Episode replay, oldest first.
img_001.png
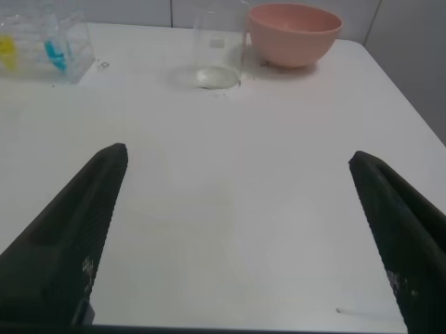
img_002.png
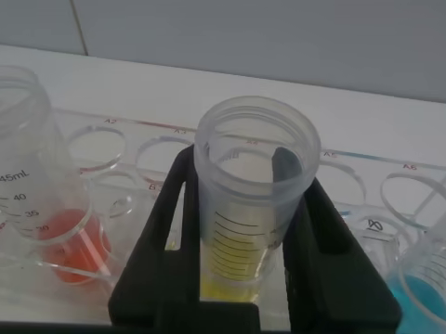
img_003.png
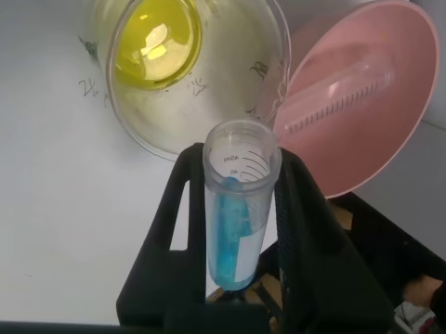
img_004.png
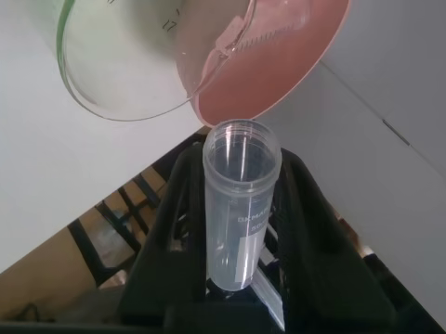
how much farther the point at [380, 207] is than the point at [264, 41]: 20.5 cm
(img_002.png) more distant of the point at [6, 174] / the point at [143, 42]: The point at [143, 42]
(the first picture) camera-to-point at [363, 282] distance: 23.5 cm
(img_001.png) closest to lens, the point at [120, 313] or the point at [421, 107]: The point at [120, 313]
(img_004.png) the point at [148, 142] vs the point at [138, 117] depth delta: 5.1 cm
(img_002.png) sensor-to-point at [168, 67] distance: 32.1 cm
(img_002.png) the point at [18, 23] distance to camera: 31.7 cm
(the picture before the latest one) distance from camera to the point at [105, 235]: 27.1 cm
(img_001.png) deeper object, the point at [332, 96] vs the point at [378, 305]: The point at [332, 96]
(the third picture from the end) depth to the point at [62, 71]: 31.0 cm
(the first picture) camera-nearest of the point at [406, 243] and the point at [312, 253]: The point at [406, 243]
